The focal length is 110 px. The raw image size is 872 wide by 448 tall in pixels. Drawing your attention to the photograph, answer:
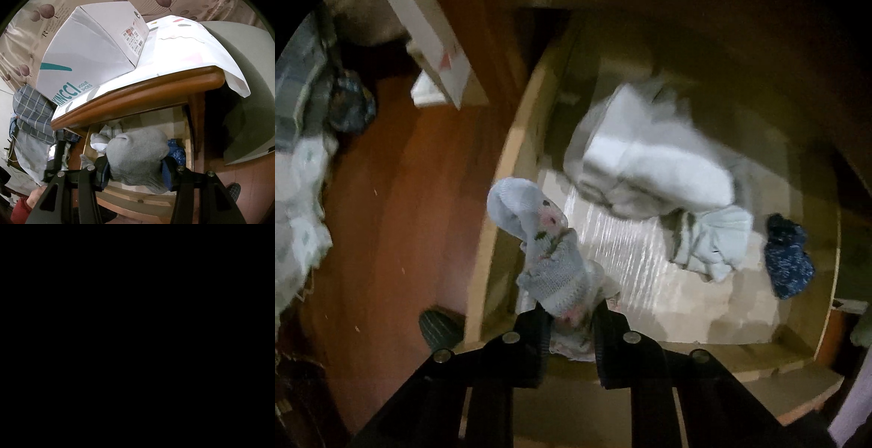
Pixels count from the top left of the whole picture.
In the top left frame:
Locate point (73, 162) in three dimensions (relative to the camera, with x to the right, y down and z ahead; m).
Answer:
(-0.657, 0.473, 0.912)

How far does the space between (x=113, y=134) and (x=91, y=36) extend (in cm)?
31.7

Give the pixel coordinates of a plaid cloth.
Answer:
(34,110)

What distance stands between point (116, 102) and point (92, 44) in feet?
0.266

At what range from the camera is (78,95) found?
0.200m

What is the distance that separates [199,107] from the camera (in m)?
0.162

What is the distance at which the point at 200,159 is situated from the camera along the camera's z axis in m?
0.412

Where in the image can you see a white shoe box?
(89, 50)

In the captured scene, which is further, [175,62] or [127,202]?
[127,202]

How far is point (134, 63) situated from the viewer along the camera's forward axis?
4.86 inches

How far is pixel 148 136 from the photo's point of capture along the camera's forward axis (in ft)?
0.337

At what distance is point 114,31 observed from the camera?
9.5cm

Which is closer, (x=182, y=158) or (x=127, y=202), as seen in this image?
(x=127, y=202)

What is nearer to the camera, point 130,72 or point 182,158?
point 130,72

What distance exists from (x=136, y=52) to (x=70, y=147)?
1315mm

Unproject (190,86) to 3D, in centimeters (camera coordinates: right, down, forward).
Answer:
(5.4, -3.1, 9.1)

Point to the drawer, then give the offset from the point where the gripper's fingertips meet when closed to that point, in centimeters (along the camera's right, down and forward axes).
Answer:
(137, 196), offset (0.4, 14.7, 7.0)

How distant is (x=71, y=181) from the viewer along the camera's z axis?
62mm

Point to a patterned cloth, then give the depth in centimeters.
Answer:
(180, 46), 10.4 centimeters

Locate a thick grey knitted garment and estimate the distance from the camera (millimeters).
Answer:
[137, 155], 91 millimeters

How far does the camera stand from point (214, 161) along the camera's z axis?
1.199 ft

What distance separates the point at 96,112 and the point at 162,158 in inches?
4.68
